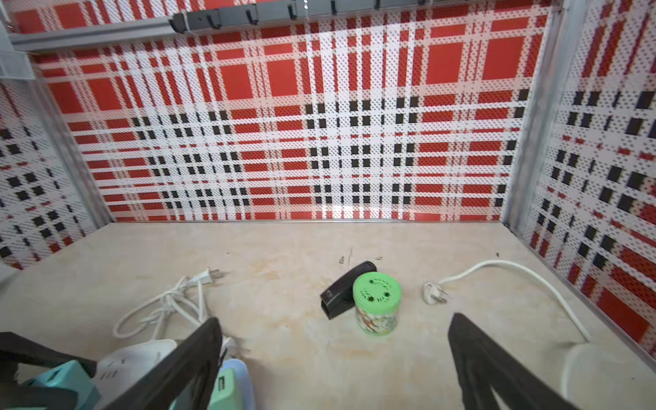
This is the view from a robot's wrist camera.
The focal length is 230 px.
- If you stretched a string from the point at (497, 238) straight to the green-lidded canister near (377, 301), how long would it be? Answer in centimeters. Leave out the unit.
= 35.9
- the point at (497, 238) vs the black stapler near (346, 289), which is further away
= point at (497, 238)
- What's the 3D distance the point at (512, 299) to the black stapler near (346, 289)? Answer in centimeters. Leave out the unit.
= 26.2
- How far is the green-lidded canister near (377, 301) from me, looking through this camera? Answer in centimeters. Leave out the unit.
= 31.5
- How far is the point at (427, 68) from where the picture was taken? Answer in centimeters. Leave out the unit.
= 50.1
